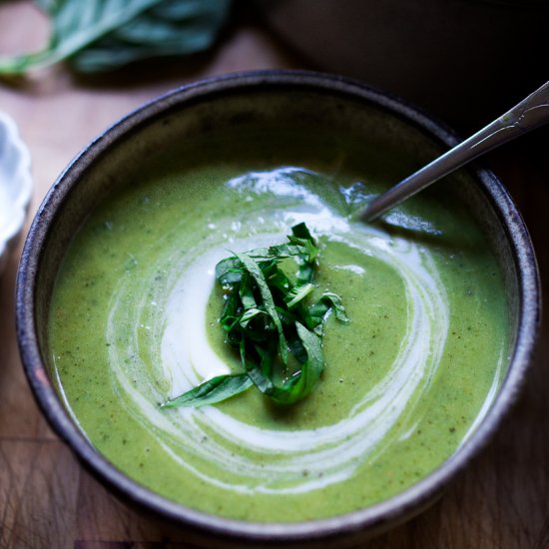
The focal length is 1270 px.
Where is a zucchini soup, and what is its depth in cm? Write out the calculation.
Position in the image: (367, 360)
Endpoints: (52, 316), (507, 336)
Apparent span = √((507 - 52)² + (336 - 316)²) = 455 px
Real span ≈ 12.5 cm
Depth = focal length × real span / apparent span = 1270 × 12.5 / 455 = 34.9 cm
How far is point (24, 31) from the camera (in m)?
0.441
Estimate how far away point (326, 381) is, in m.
0.337
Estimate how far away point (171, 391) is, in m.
0.339
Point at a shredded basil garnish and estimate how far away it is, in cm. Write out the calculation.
Position in the image: (270, 324)
Endpoints: (244, 390), (303, 225)
Apparent span = √((303 - 244)² + (390 - 225)²) = 175 px
Real span ≈ 4.7 cm
Depth = focal length × real span / apparent span = 1270 × 4.7 / 175 = 34.1 cm
